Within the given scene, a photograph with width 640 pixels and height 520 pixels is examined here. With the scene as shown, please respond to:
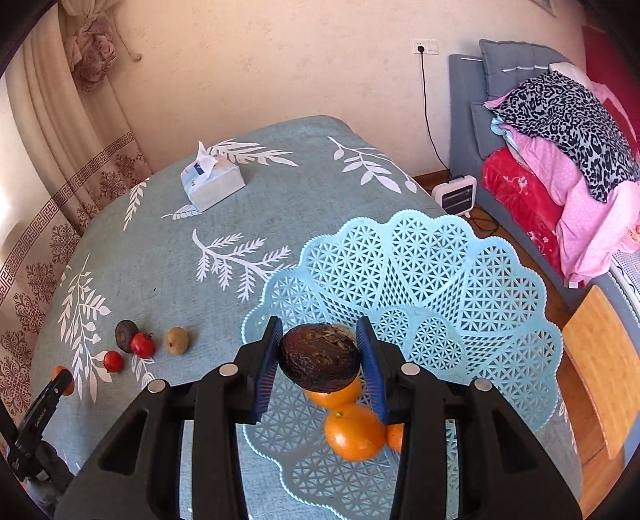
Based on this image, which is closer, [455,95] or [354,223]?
[354,223]

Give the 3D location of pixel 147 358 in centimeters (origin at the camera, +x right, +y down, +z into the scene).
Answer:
(-19.6, 11.1, 21.9)

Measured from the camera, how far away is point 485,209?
3.907 ft

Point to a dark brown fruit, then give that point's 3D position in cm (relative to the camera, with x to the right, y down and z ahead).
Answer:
[318,360], at (0.1, 4.3, 10.1)

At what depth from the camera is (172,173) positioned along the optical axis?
485 millimetres

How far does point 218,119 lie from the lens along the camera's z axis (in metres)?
0.95

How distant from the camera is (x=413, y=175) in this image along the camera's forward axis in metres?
1.43

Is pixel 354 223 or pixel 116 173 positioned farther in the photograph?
pixel 116 173

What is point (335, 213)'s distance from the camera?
29.9cm

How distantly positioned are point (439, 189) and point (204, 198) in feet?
3.62

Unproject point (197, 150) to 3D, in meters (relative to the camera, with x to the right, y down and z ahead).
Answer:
(-0.592, -0.553, 1.024)

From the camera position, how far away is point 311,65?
2.843ft

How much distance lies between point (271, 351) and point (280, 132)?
51.8cm

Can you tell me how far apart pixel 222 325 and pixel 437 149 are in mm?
1599

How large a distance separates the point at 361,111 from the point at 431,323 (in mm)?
1227

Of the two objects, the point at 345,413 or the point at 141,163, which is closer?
the point at 345,413

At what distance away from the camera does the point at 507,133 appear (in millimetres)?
846

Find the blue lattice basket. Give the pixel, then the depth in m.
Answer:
(460, 280), 0.176 m

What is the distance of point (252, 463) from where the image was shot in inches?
5.39
